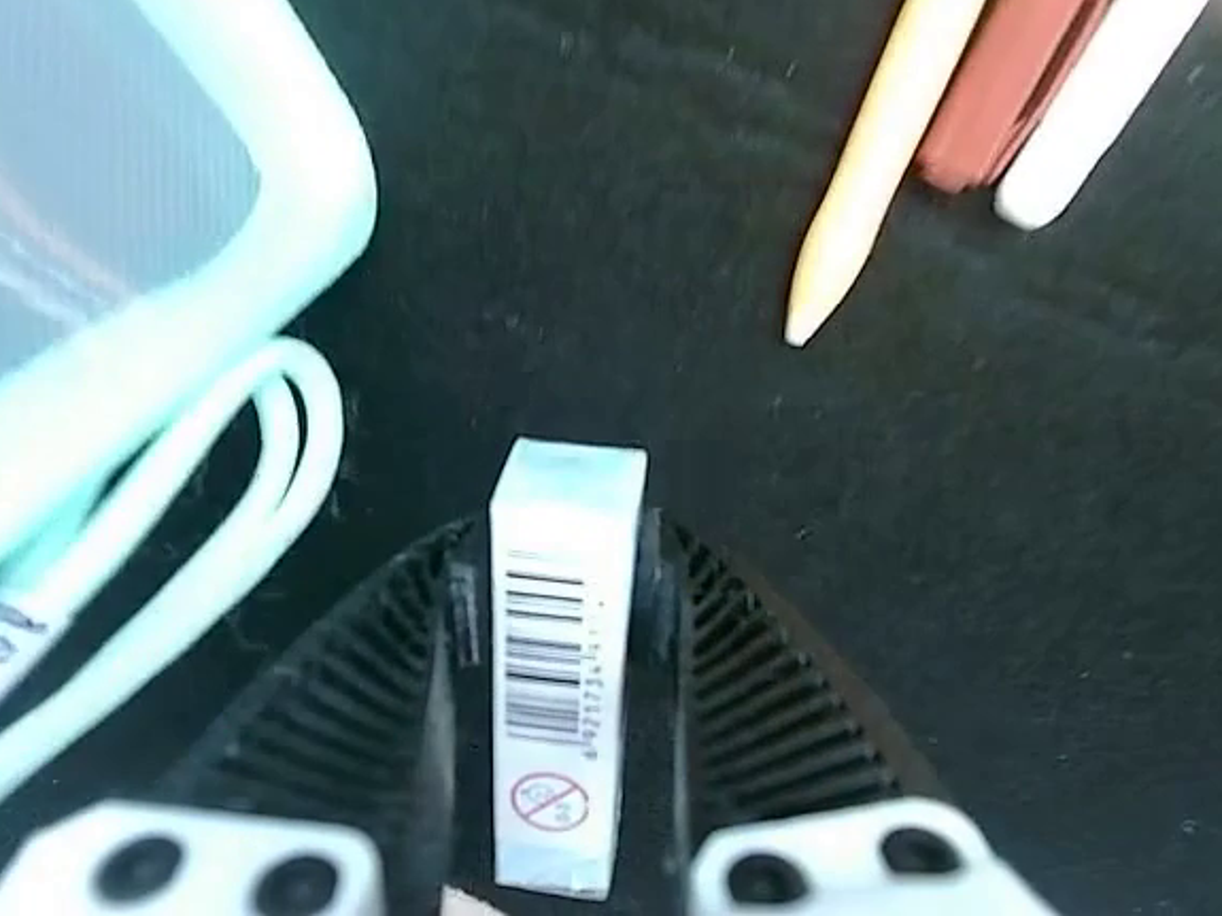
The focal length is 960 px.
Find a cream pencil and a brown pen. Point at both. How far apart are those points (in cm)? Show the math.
Cream pencil: at (895, 109), depth ≈ 16.6 cm
Brown pen: at (1023, 35), depth ≈ 16.3 cm
Offset across the image ≈ 2.3 cm
Depth offset = 16.6 − 16.3 = 0.3 cm
Total distance = √(offset across the image² + depth offset²) = √(2.3² + 0.3²) = 2.3 cm
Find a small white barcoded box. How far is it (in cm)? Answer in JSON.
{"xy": [559, 693], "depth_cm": 13.8}
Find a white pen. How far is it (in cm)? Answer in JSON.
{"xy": [1118, 75], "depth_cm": 16.4}
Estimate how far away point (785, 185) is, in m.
0.178
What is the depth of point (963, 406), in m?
0.194
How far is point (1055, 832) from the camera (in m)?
0.237
